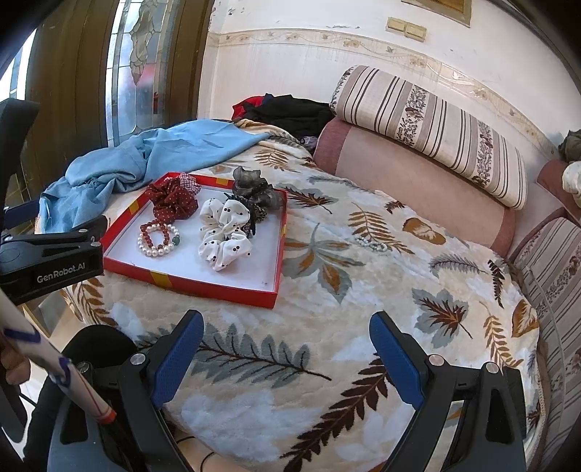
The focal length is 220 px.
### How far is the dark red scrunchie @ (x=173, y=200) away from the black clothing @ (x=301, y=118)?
68.8 cm.

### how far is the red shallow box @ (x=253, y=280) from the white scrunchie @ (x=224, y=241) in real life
6.3 cm.

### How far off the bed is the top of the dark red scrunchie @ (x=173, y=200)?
5.9 cm.

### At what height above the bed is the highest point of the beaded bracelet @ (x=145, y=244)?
2.4 cm.

